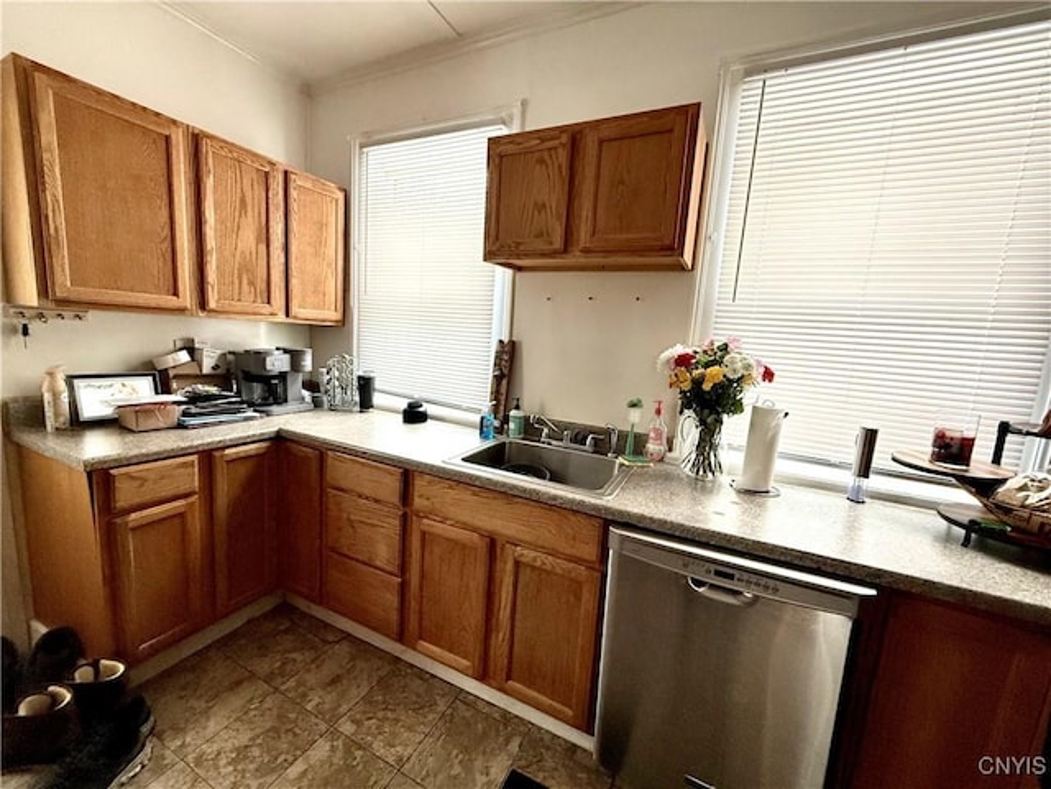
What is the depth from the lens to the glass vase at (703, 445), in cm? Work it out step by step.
Edge pixels: (701, 417), (700, 479)
True size across the line of sight: about 23.2 cm
Apparent size = sqrt((701 - 700)^2 + (479 - 417)^2) = 62 px
Focal length: about 430 px
Depth = focal length * true size / apparent size = 430 * 23.2 / 62 = 160.9 cm
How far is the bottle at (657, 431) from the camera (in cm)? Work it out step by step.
Edge pixels: (662, 400), (654, 463)
True size across the line of sight: about 26.0 cm
Apparent size = sqrt((662 - 654)^2 + (463 - 400)^2) = 64 px
Depth = focal length * true size / apparent size = 430 * 26.0 / 64 = 174.7 cm
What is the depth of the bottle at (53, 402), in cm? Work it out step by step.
Edge pixels: (52, 366), (58, 430)
True size across the line of sight: about 24.2 cm
Apparent size = sqrt((58 - 52)^2 + (430 - 366)^2) = 64 px
Depth = focal length * true size / apparent size = 430 * 24.2 / 64 = 162.6 cm
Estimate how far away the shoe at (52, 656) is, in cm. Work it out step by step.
Edge pixels: (56, 627), (56, 683)
True size across the line of sight: about 20.1 cm
Apparent size = 683 - 627 = 56 px
Depth = focal length * true size / apparent size = 430 * 20.1 / 56 = 154.3 cm
